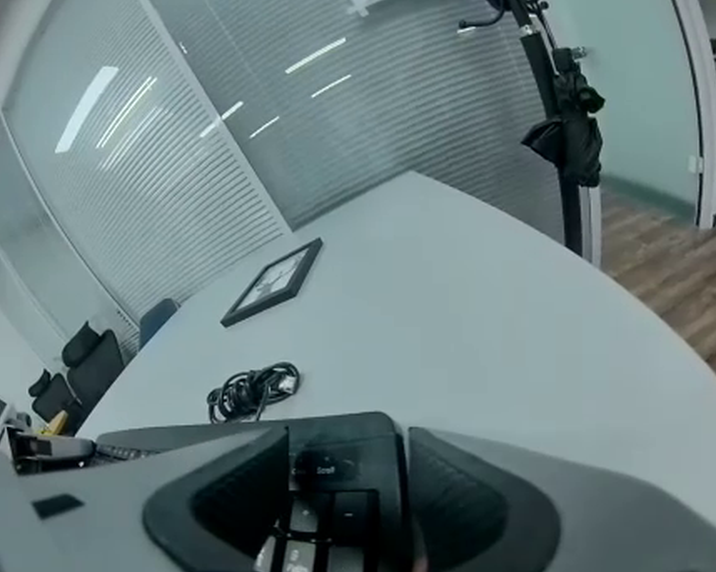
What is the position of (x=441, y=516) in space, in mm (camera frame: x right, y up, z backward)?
(30, -79, -65)

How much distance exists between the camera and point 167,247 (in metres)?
0.878

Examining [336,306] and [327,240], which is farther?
[327,240]

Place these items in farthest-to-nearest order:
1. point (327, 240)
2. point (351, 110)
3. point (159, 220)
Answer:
point (159, 220), point (351, 110), point (327, 240)

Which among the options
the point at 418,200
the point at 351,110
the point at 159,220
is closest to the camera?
the point at 418,200

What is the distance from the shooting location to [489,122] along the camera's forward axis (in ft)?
2.173

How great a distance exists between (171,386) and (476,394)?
0.384 meters

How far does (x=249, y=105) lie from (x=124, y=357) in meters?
1.606

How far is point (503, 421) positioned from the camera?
9.3 cm

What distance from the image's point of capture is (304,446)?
10.0 centimetres

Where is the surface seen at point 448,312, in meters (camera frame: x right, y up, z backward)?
(0.062, -0.018, -0.168)

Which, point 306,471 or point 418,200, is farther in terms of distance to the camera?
point 418,200

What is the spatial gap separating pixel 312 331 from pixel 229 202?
774mm

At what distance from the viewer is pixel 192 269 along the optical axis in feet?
3.039

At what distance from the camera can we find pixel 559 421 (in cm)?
8.0

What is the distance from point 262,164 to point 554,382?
0.887m

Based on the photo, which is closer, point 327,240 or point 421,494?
point 421,494

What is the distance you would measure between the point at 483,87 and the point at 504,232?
2.362ft

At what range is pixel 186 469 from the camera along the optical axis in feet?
0.178

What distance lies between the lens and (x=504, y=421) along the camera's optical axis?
0.092 metres

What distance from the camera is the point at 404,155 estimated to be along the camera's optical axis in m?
0.733

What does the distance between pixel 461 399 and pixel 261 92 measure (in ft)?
2.971

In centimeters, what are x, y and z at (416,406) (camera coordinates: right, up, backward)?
(3.1, -6.2, -12.1)
